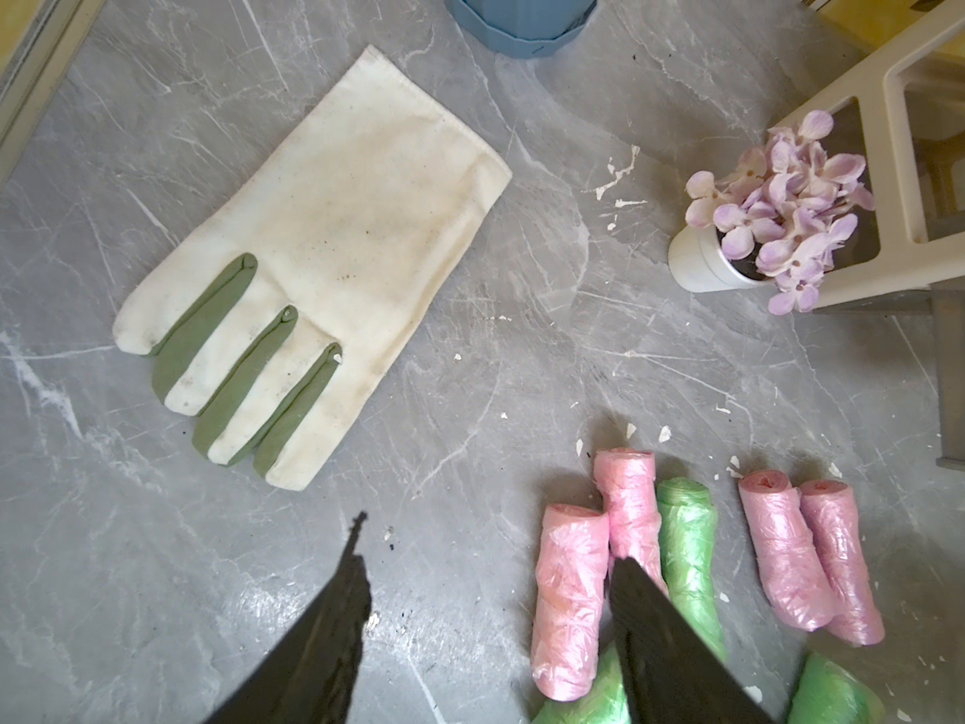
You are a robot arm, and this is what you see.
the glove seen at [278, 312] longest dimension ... 24.4 cm.
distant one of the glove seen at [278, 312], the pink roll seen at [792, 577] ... The pink roll.
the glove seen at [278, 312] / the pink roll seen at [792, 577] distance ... 38.6 cm.
